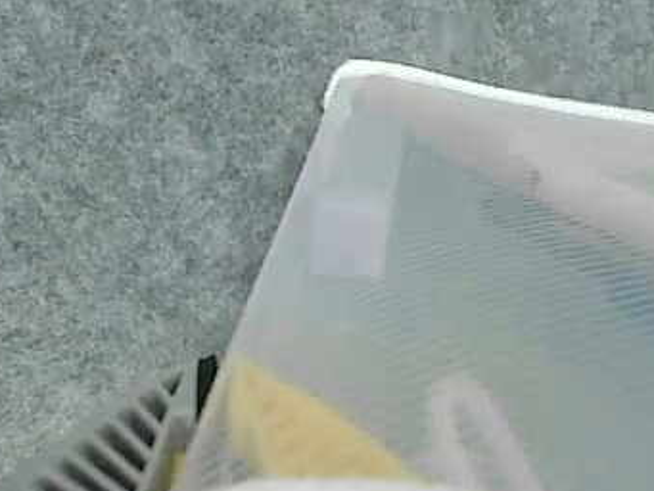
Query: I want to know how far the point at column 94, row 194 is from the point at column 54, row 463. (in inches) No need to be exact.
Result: ~7 in
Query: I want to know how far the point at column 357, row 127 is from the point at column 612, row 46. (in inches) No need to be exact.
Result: ~4 in
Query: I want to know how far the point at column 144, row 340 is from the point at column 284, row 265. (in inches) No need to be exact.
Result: ~3 in
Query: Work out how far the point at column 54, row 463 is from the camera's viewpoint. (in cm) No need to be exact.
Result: Maybe 8 cm.
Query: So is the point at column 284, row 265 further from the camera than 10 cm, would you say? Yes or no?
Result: yes
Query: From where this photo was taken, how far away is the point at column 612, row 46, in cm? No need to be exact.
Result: 25 cm or so.
